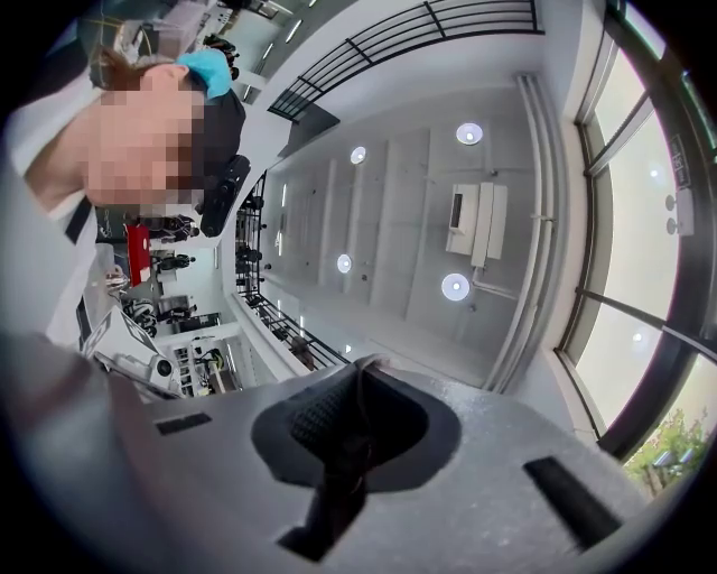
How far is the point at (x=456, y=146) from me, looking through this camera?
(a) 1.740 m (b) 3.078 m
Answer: (b) 3.078 m
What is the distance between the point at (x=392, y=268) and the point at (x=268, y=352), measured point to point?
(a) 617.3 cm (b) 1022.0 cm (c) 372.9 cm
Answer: (c) 372.9 cm
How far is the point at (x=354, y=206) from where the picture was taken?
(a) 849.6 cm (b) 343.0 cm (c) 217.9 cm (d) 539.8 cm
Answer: (d) 539.8 cm
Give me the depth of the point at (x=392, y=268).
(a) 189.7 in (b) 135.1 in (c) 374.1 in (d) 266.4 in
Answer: (a) 189.7 in
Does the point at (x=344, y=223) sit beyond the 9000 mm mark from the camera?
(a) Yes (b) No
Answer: (b) No
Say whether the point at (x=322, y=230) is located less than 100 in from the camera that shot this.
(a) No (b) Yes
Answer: (a) No
